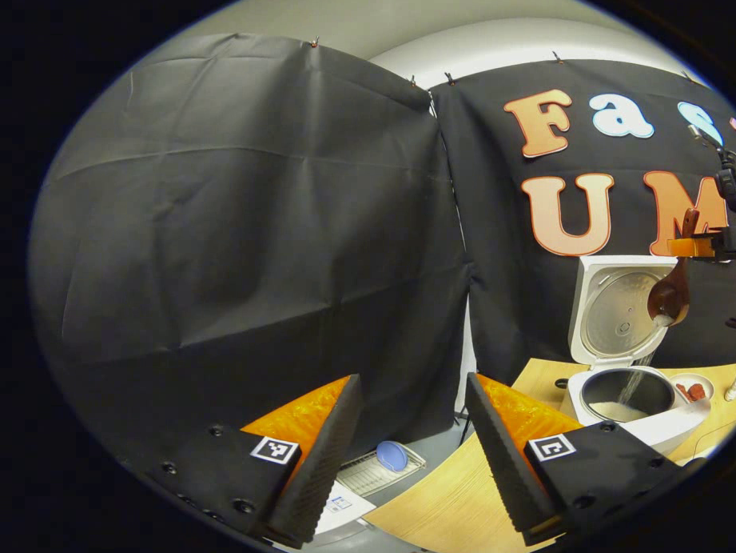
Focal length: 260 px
[request] How far from the camera would you say the surface at (391, 287) is in centimetres? Roughly is fine.
[reply] 69
[request] When you look at this photo, can you tell me which of the two, the surface at (498, 274) or the surface at (407, 262), is positioned farther away from the camera that took it?
[reply] surface at (498, 274)
[request] Can you tell me which is farther away, the surface at (304, 250) or the surface at (304, 426)?
[reply] surface at (304, 250)
[request] How far does the camera sit from the surface at (480, 266) in centimetres? Roughly is fine.
[reply] 97
[request] Tell me the distance from the viewpoint to the surface at (273, 390). Report lengths in centimetres. Roughly is fine.
[reply] 46
[request] Determine the distance from the surface at (480, 266) to the surface at (391, 287). Report lengths in centimetres. Roughly is fine.
[reply] 50
[request] how far is it the surface at (273, 390) to the surface at (304, 250)
Report lengths in centimetres. Roughly is fine.
[reply] 33
